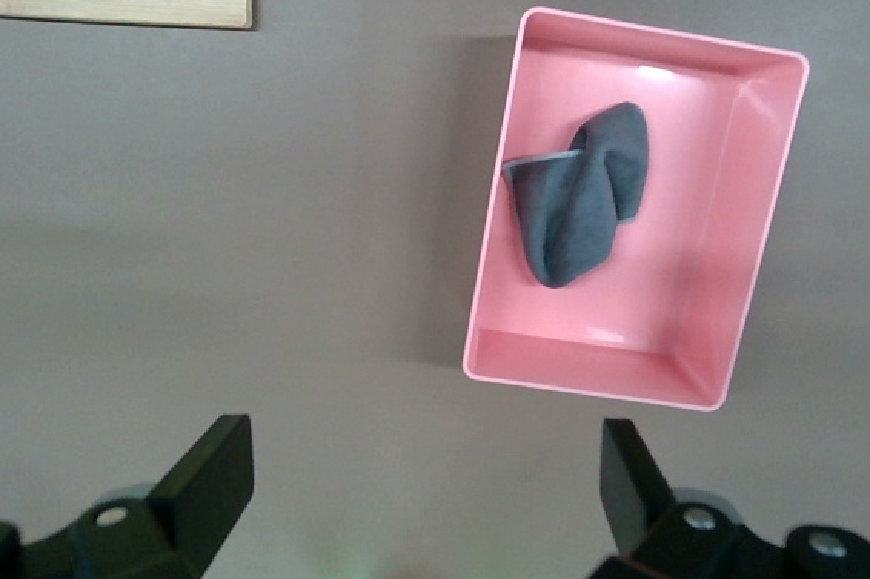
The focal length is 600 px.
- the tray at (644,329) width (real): 25.6 cm.
